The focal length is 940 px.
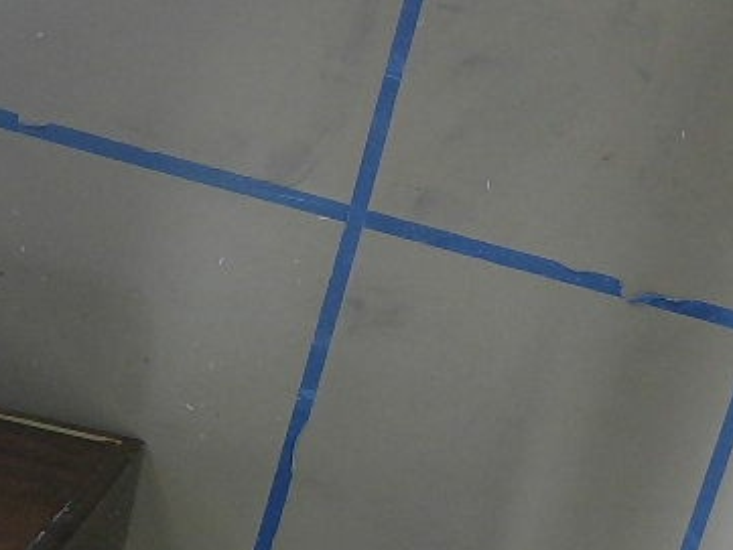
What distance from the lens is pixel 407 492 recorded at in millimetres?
537

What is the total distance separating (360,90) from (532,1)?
0.104 meters

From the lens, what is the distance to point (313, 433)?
1.747ft

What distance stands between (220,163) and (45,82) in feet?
0.336

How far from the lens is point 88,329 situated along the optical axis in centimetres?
52.3

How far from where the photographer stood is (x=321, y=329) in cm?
52.7

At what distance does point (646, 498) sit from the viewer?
0.541 meters

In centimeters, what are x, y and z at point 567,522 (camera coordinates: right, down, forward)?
(11.6, 14.4, 54.1)

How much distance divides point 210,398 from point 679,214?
0.922 ft

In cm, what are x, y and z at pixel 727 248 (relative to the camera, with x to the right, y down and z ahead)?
(20.1, -1.4, 53.0)

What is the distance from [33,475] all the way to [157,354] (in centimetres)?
10.6

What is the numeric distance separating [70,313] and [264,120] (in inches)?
5.98

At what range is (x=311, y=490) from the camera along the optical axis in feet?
1.756

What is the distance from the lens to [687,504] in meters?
0.543

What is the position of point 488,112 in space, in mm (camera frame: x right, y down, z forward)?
(66, -88, 520)

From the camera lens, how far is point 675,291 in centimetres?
53.1

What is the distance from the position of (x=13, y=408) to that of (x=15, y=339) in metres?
0.039

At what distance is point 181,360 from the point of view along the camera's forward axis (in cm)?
52.6
